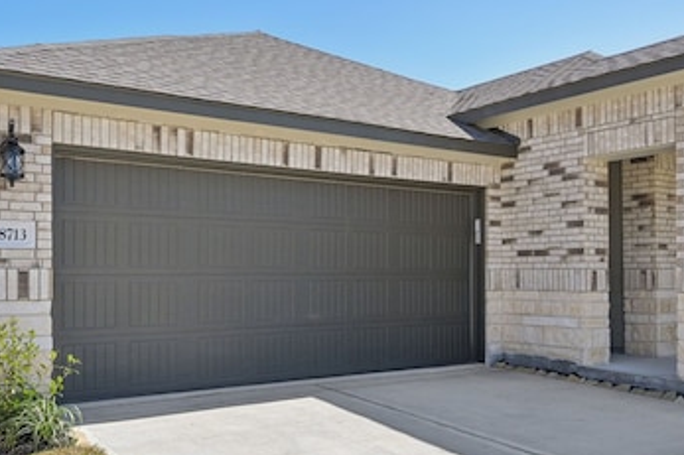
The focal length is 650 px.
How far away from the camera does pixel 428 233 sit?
28.7 ft

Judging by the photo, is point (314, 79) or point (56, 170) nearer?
point (56, 170)

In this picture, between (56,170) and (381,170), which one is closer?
(56,170)

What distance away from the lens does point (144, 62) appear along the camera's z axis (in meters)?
7.28

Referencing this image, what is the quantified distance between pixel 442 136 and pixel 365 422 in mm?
3904

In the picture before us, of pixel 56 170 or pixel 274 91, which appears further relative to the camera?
pixel 274 91

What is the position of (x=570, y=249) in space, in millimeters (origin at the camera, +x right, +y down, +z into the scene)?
(2887, 272, 7984)

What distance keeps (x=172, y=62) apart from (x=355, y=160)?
2399 millimetres

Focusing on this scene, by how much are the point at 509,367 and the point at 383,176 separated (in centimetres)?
312

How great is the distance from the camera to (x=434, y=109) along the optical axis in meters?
9.65

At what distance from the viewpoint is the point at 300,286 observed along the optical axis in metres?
7.80

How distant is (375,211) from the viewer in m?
8.36

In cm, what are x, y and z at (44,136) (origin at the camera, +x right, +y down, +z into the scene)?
(-271, -83, 615)

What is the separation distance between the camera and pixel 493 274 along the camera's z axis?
890cm

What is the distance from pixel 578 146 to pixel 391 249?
2.70 metres

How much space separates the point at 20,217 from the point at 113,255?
3.20 feet

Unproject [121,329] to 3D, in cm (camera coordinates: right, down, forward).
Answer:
(-222, 104, 669)

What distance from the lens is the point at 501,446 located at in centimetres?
497

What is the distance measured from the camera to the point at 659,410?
6258mm

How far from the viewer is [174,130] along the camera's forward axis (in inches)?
270

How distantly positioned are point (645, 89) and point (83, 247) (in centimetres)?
628
